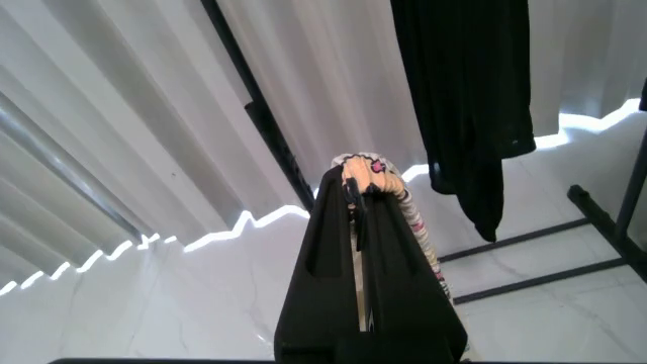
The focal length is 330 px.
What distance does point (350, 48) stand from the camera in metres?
1.024

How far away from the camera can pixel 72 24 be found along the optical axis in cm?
91.1

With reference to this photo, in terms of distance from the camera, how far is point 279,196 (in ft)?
4.647

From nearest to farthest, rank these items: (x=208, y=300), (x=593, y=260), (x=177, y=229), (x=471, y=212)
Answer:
(x=471, y=212) < (x=593, y=260) < (x=208, y=300) < (x=177, y=229)

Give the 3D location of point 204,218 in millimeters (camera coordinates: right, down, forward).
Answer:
(-510, 158, 1461)

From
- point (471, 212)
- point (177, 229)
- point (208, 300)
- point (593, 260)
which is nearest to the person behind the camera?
point (471, 212)

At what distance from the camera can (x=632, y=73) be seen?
43.30 inches

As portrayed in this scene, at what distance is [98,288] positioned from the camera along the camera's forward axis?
1.468 meters

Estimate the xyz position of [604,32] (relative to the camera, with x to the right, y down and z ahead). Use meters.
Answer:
(0.890, -0.472, 1.014)

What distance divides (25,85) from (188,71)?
1.699 ft

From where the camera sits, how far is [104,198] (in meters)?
1.402

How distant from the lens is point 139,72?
1.030 meters

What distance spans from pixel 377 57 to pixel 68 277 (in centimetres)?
174.0

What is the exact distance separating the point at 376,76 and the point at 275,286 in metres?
0.800

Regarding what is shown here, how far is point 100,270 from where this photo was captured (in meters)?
1.545

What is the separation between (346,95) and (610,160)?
87.1cm

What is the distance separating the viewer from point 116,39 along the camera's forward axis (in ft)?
3.142

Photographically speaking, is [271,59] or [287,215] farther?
[287,215]

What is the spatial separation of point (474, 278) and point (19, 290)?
2.111 metres

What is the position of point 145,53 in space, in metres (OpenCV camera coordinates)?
(-0.530, -0.397, 0.992)

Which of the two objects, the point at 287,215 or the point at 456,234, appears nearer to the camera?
the point at 456,234

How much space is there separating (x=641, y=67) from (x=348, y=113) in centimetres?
99.0
